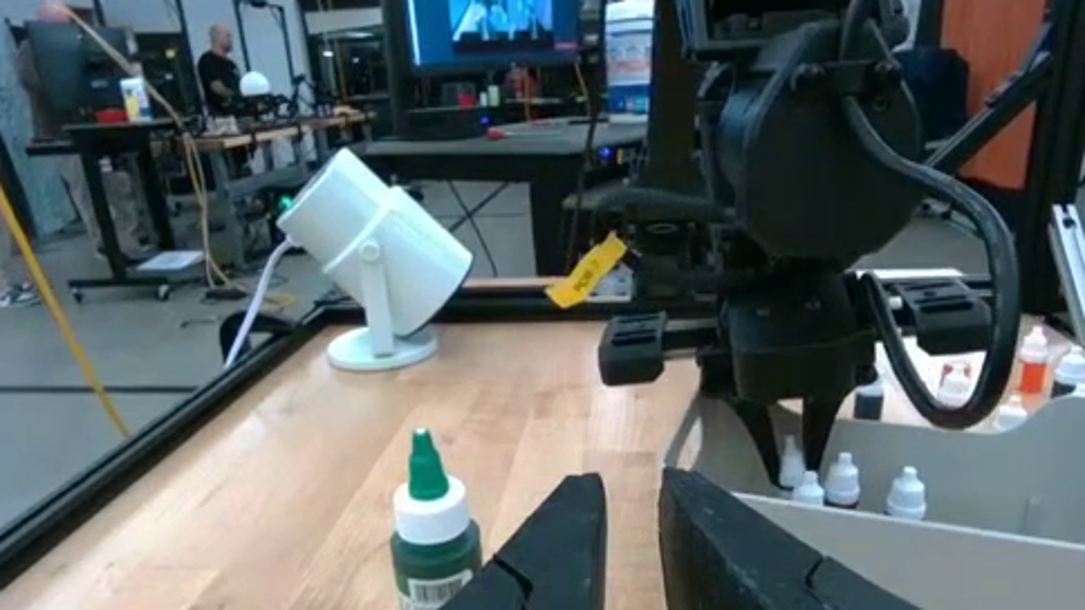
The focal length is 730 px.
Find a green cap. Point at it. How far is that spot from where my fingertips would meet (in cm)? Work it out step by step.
Where the fingertips would meet: at (625, 488), depth ~ 11.0 cm
Green cap: at (424, 465), depth ~ 25.9 cm
Forward = object depth - fingertip depth = 25.9 - 11.0 = 14.9 cm
Right of the fingertips ~ -5.8 cm
Down from the fingertips ~ 1.8 cm
Straight-line distance = sqrt(forward**2 + right**2 + down**2) = sqrt(14.9**2 + (-5.8)**2 + 1.8**2) = 16.1 cm
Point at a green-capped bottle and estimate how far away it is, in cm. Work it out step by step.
Position in the image: (440, 537)
Opposite edges: (395, 531), (473, 522)
Apparent size = sqrt((473 - 395)**2 + (531 - 522)**2) = 79 px
Physical size ~ 2.8 cm
Depth = focal length * physical size / apparent size = 730 * 2.8 / 79 = 25.9 cm
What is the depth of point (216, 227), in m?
3.389
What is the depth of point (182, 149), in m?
2.955
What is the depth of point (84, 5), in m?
3.009
